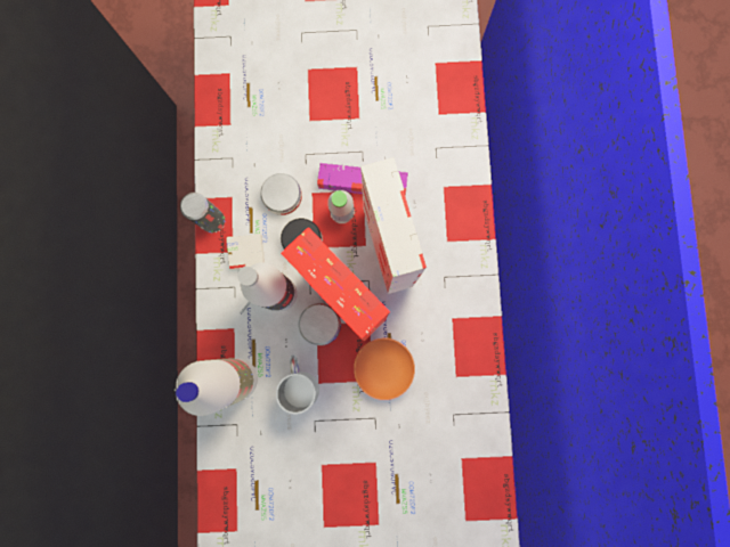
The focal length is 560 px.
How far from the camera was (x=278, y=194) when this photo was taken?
115.7 centimetres

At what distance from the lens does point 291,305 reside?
1154 mm

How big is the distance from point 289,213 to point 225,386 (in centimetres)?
41.9

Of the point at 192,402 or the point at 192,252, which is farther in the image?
the point at 192,252

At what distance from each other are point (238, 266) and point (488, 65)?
0.933m

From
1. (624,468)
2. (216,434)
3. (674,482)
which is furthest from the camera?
(216,434)

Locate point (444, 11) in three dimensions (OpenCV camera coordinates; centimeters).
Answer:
(17.7, -58.4, 124.1)

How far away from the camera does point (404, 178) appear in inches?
45.37

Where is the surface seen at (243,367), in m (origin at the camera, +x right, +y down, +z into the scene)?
(-0.232, 0.179, 1.061)

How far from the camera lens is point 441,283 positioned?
1164 mm

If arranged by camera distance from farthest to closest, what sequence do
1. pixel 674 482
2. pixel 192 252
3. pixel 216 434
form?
pixel 192 252, pixel 216 434, pixel 674 482

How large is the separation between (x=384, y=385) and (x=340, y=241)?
0.315 meters

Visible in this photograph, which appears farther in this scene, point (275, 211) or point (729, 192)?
point (729, 192)

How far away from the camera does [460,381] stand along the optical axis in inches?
44.78

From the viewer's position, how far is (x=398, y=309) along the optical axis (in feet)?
3.799

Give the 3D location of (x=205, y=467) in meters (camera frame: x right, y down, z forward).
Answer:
(-0.321, 0.392, 1.122)

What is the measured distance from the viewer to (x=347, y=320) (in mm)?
867

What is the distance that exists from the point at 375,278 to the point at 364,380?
21.0cm

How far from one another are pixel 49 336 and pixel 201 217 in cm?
41.4

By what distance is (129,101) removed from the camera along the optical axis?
1578 millimetres

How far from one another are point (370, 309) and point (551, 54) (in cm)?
61.3

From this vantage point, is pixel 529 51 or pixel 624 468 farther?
pixel 529 51

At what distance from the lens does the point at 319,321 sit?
1.122 meters
